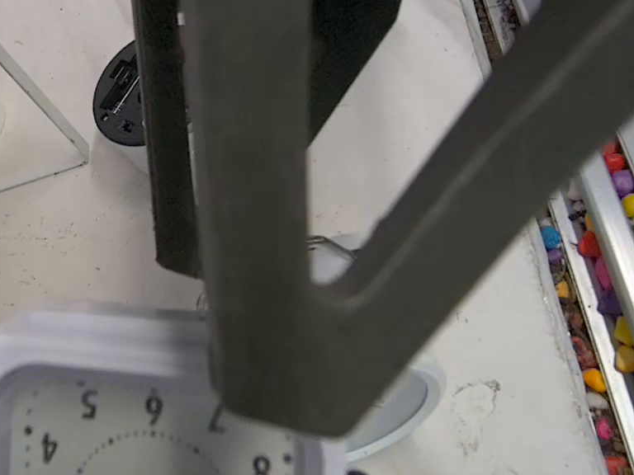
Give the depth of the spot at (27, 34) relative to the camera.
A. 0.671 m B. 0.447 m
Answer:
B. 0.447 m
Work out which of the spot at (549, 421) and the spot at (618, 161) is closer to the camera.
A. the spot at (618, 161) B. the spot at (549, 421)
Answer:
B. the spot at (549, 421)
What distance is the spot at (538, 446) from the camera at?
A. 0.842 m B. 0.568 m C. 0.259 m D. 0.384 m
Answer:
C. 0.259 m
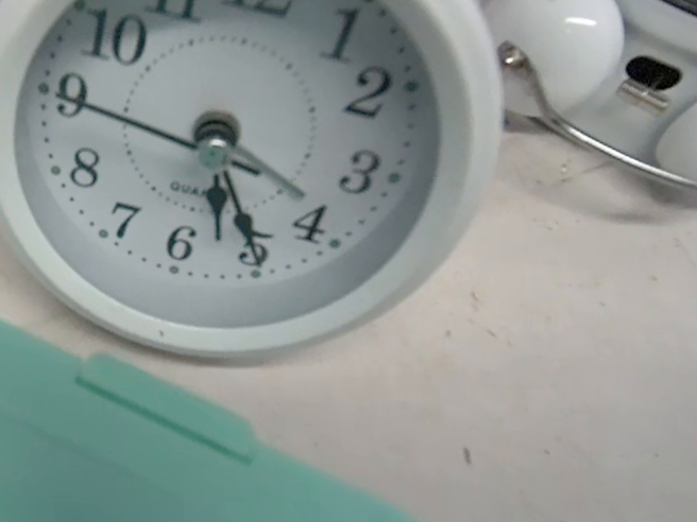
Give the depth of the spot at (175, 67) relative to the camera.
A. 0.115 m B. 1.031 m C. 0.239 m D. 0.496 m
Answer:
A. 0.115 m
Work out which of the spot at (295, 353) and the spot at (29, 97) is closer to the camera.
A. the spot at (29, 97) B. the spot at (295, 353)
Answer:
A. the spot at (29, 97)
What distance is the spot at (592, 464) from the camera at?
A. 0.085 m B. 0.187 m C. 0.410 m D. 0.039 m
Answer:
B. 0.187 m
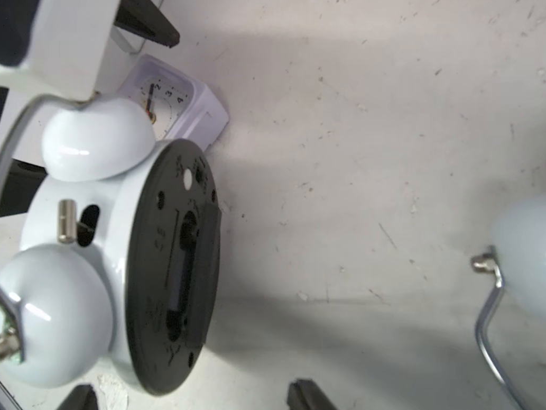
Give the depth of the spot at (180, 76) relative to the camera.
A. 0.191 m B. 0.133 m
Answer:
A. 0.191 m
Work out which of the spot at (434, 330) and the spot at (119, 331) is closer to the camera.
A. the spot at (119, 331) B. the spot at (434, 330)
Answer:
A. the spot at (119, 331)
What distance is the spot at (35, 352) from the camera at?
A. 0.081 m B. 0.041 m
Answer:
A. 0.081 m
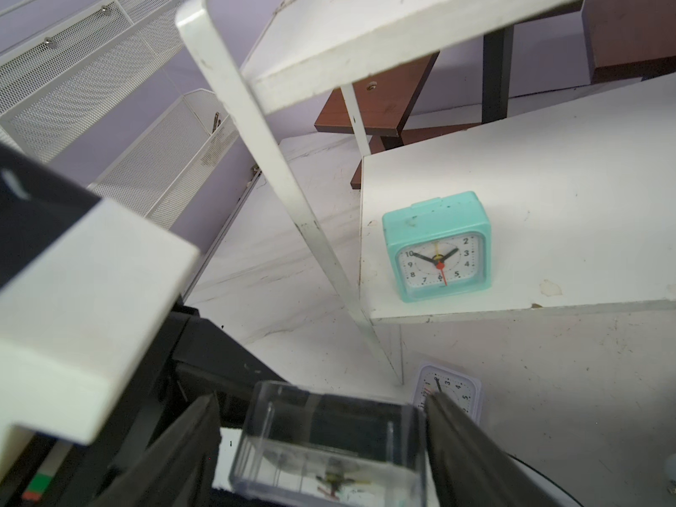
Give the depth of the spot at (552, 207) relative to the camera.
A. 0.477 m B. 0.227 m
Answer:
B. 0.227 m
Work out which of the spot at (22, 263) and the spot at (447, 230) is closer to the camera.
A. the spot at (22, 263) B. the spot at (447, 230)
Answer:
A. the spot at (22, 263)
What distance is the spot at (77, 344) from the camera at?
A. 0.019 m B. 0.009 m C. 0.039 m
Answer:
C. 0.039 m
